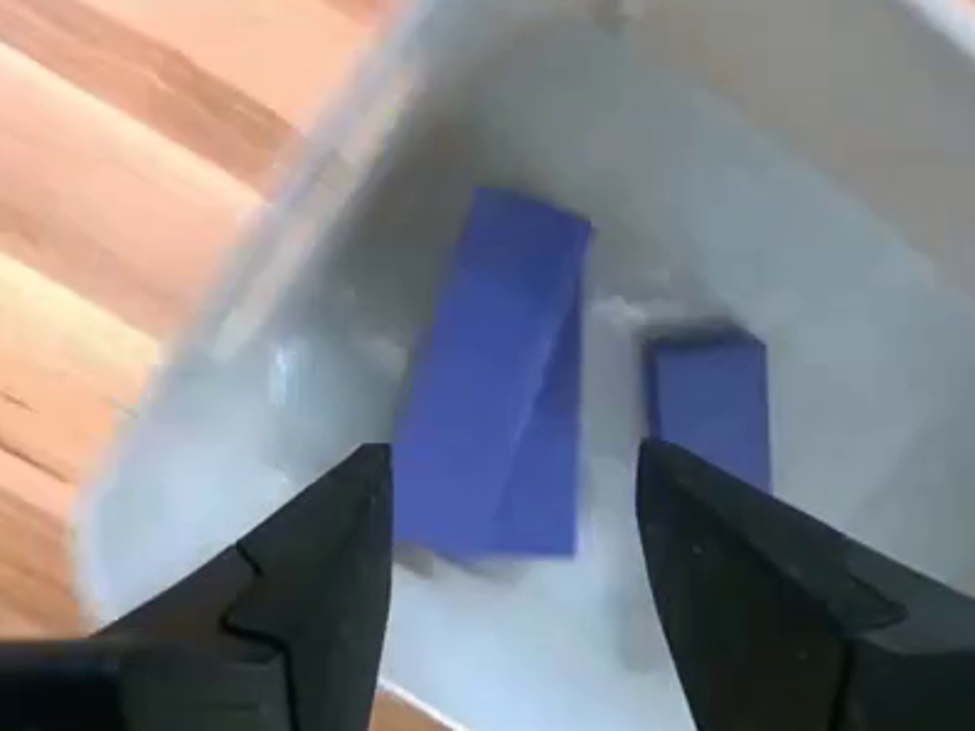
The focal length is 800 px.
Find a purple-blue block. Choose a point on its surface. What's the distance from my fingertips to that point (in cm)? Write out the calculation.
Where the fingertips would meet: pixel (527, 473), depth ≈ 10.9 cm
Purple-blue block: pixel (705, 363), depth ≈ 18.0 cm
Forward = object depth − fingertip depth = 18.0 − 10.9 = 7.1 cm
Right of the fingertips ≈ 4.7 cm
Down from the fingertips ≈ -1.3 cm
Total distance = √(forward² + right² + down²) = √(7.1² + 4.7² + (-1.3)²) = 8.6 cm
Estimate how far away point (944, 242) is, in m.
0.176
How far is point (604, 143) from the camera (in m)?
0.182
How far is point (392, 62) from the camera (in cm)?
10.6
